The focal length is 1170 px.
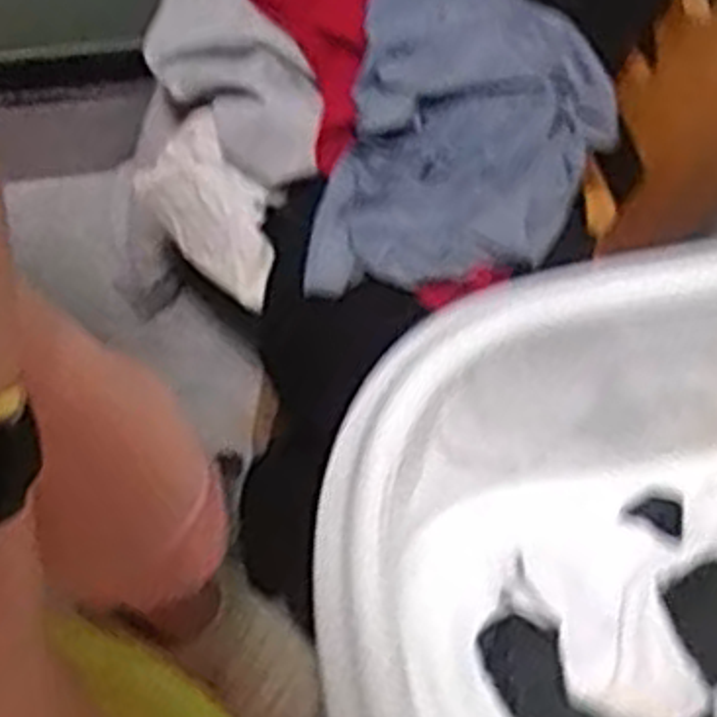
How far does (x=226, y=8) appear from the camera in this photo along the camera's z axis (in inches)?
31.30

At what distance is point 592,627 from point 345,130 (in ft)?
1.10

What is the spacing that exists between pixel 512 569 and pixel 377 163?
26.4 cm

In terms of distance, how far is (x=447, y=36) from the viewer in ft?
2.37

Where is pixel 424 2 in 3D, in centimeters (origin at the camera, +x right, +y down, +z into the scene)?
(4.2, -22.4, 73.0)

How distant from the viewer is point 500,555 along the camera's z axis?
75.4 cm

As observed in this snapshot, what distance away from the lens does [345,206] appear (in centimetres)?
73.1

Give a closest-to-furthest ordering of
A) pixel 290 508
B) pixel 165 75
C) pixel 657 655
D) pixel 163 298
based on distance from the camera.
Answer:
1. pixel 657 655
2. pixel 165 75
3. pixel 290 508
4. pixel 163 298

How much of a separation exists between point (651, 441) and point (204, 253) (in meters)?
0.32

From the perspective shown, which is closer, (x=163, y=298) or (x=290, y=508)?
(x=290, y=508)

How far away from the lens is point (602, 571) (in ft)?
2.43

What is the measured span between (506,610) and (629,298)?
245 mm

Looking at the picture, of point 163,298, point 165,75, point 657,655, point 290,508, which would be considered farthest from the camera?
point 163,298

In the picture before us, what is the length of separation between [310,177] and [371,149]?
4.4 cm

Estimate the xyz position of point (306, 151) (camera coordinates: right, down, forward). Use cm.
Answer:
(-3.4, -13.5, 75.5)

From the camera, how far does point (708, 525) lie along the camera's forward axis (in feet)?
2.44

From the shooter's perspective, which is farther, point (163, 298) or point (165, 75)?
point (163, 298)

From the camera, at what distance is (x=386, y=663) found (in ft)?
1.64

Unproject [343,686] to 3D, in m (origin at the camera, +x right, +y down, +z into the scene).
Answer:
(-0.007, 0.138, 0.509)

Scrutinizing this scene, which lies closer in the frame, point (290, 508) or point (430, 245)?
point (430, 245)

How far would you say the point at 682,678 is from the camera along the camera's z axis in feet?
2.32

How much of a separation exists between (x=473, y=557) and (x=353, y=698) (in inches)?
10.32

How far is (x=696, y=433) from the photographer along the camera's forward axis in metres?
0.77
